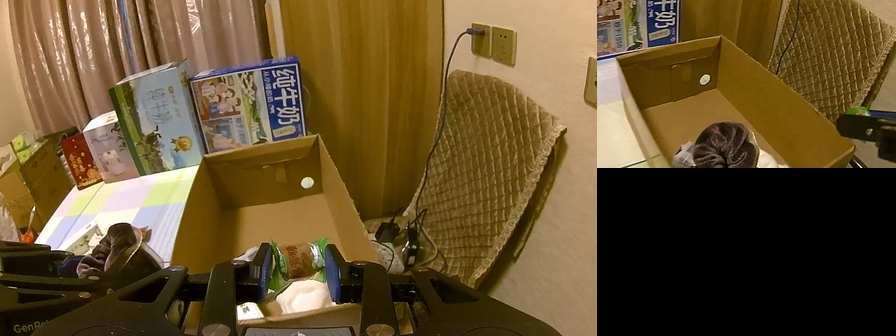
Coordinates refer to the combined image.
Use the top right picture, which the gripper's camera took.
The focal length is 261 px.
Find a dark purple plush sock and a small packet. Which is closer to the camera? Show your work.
Dark purple plush sock: at (724, 162), depth ≈ 13.4 cm
Small packet: at (682, 155), depth ≈ 38.9 cm
Comparison: 13.4 < 38.9
Closer to the camera: dark purple plush sock
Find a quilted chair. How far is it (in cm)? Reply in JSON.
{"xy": [830, 52], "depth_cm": 75.8}
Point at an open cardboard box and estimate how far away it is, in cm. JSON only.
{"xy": [750, 84], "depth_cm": 46.1}
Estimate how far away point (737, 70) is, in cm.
48.1
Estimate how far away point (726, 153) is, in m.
0.14
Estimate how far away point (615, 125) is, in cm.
45.7
